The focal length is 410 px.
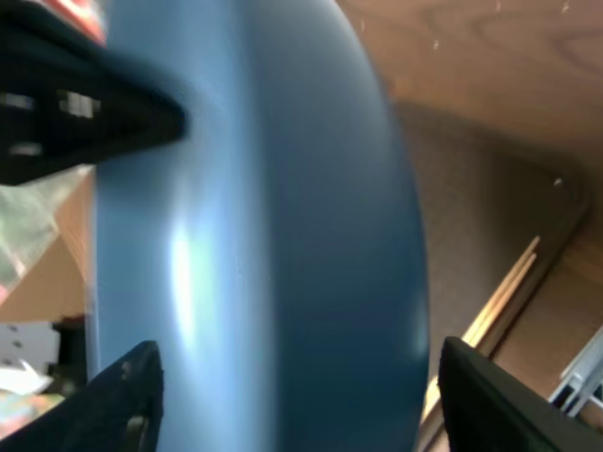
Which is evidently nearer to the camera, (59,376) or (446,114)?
(59,376)

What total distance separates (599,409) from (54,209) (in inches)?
40.87

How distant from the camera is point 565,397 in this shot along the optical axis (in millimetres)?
276

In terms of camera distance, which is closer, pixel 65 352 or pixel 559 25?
pixel 65 352

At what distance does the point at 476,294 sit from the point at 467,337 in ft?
0.145

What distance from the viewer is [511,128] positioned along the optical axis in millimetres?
466

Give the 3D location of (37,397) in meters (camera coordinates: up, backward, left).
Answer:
(-0.177, -0.419, 0.273)

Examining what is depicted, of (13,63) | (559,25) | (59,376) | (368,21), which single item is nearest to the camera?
(13,63)

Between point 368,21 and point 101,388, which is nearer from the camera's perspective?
point 101,388

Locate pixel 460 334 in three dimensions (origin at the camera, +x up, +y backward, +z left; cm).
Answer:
(-10.7, -40.0, -15.7)

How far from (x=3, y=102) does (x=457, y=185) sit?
42.9 cm

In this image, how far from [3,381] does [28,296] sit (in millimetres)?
578

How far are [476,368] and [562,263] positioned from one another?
0.375m

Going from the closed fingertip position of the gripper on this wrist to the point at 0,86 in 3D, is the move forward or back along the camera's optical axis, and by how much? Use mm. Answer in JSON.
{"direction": "forward", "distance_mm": 55}

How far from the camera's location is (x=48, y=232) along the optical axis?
95.9 cm

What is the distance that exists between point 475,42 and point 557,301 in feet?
1.183

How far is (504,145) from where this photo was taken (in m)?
0.459

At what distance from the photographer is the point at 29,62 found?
148 mm

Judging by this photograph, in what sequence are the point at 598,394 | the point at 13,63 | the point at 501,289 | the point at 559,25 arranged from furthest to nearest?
1. the point at 559,25
2. the point at 501,289
3. the point at 598,394
4. the point at 13,63

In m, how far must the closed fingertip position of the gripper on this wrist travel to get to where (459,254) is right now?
0.378

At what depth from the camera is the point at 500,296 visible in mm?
395

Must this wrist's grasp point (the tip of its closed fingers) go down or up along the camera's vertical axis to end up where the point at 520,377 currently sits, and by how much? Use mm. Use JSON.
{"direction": "down", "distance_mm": 102}

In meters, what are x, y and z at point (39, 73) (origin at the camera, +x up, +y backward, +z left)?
(0.057, -0.151, 0.098)

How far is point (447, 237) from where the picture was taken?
17.61 inches

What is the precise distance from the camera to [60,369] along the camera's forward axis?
0.428 meters

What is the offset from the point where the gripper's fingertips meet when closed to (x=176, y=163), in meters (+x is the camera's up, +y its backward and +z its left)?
(0.064, -0.102, 0.061)

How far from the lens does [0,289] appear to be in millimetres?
950
